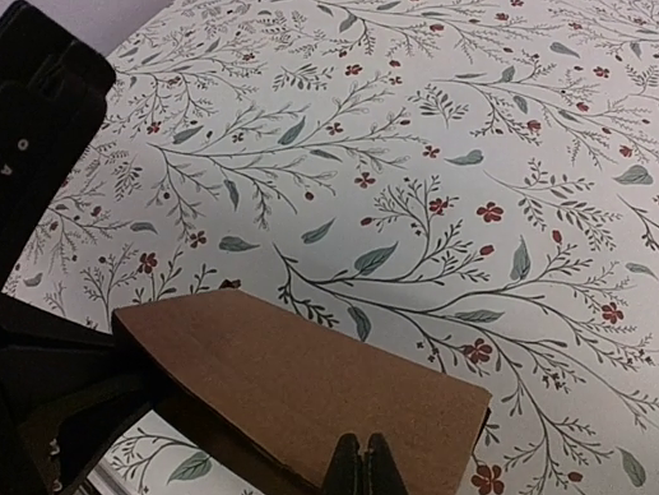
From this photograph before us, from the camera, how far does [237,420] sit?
10.9 cm

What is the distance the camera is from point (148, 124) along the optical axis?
1.360 ft

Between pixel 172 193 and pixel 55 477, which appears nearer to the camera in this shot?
pixel 55 477

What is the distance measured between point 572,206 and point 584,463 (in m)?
0.168

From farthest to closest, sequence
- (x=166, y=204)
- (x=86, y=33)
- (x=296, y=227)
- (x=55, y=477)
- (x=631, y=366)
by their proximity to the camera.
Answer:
1. (x=86, y=33)
2. (x=166, y=204)
3. (x=296, y=227)
4. (x=631, y=366)
5. (x=55, y=477)

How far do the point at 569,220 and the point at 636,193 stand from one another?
2.49 inches

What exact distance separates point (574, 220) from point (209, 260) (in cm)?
25.7

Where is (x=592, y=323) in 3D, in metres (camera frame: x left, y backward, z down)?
(-0.155, -0.223, 0.047)

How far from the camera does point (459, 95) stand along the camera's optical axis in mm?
338

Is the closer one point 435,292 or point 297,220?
point 435,292

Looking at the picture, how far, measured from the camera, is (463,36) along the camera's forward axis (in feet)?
1.247

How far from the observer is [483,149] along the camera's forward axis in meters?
0.304

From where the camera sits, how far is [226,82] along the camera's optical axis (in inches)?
16.47

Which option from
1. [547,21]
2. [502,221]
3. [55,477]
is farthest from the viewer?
[547,21]

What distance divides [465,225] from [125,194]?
0.293 metres

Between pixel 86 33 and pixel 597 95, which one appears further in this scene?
pixel 86 33

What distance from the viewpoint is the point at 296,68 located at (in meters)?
0.405

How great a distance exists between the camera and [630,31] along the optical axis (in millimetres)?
344

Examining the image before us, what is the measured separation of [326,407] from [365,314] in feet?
0.468

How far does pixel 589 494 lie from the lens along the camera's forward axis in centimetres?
17.7

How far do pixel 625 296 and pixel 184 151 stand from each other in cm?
37.0

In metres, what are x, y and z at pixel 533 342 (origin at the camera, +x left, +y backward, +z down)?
(-0.117, -0.228, 0.056)

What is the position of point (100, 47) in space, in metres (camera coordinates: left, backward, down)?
(0.358, -0.557, -0.300)
